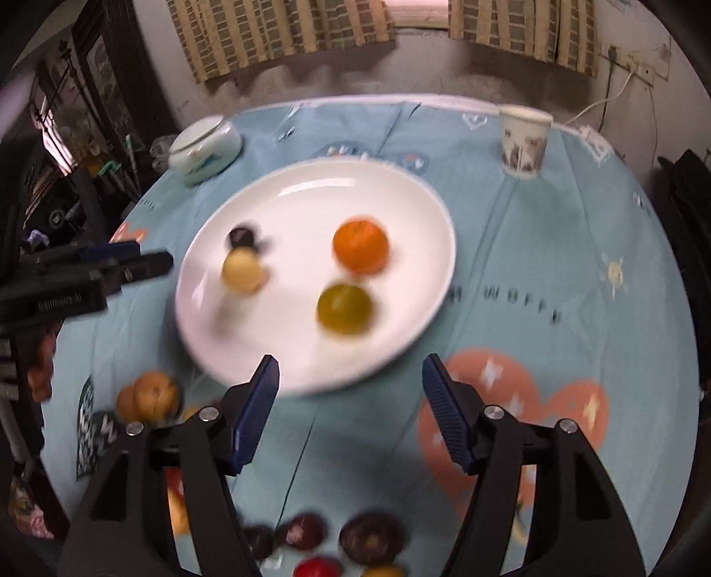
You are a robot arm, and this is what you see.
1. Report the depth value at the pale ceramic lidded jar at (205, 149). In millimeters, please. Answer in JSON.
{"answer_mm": 344}
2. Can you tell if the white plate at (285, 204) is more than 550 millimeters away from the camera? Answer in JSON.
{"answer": false}
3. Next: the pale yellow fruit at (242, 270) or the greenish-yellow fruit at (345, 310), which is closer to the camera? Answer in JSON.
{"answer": "greenish-yellow fruit"}
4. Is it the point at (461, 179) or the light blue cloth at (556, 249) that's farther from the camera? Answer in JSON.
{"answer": "point at (461, 179)"}
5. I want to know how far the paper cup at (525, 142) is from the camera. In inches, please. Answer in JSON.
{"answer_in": 9.0}
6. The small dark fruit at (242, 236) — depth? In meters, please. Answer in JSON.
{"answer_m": 0.238}
